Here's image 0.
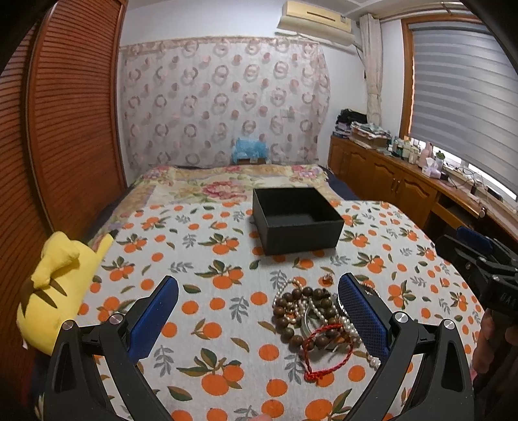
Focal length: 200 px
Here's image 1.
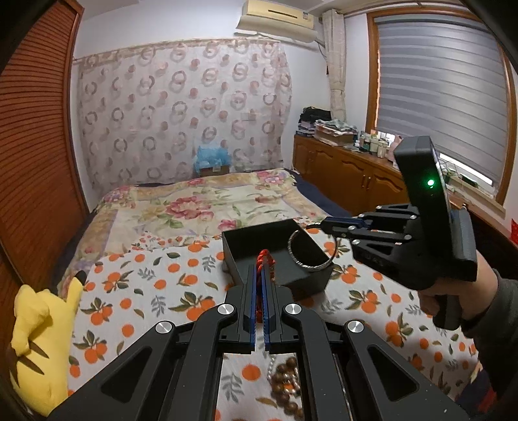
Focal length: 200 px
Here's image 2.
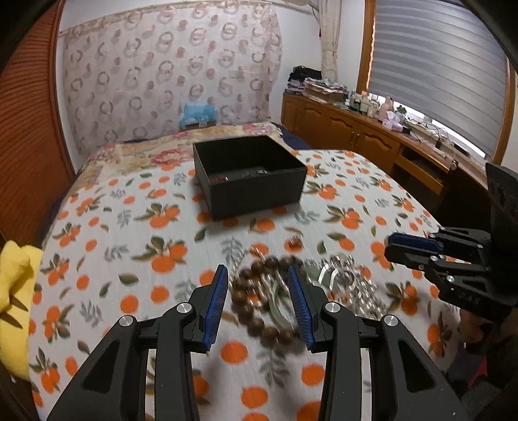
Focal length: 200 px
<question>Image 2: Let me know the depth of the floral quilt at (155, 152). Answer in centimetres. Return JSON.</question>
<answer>{"answer_cm": 106.3}</answer>
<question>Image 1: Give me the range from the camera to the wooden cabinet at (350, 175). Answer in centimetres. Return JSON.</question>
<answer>{"answer_cm": 156.5}</answer>
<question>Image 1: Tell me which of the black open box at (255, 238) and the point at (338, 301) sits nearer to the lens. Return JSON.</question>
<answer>{"answer": "point at (338, 301)"}</answer>
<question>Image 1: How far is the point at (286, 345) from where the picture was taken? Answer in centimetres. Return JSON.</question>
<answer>{"answer_cm": 6.5}</answer>
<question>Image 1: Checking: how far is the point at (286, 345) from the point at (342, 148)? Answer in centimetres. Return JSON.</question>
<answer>{"answer_cm": 187.1}</answer>
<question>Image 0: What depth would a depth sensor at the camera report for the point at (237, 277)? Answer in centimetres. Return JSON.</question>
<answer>{"answer_cm": 26.8}</answer>
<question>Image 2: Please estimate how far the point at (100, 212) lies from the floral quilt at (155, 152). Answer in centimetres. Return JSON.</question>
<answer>{"answer_cm": 100.2}</answer>
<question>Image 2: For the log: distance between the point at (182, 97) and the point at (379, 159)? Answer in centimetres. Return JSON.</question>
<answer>{"answer_cm": 187.2}</answer>
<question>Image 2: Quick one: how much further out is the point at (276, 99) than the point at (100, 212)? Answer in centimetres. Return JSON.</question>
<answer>{"answer_cm": 179.0}</answer>
